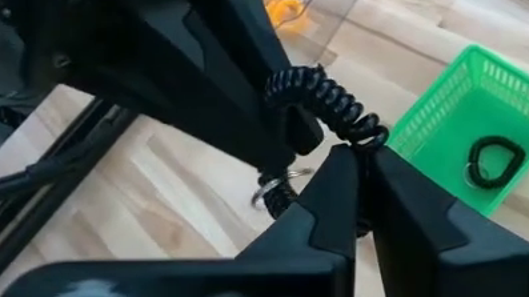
| gripper opening for the black keychain | 1.8 in |
| nearest pick (the basket at (485, 99), the black coil at (299, 85)) | the black coil |
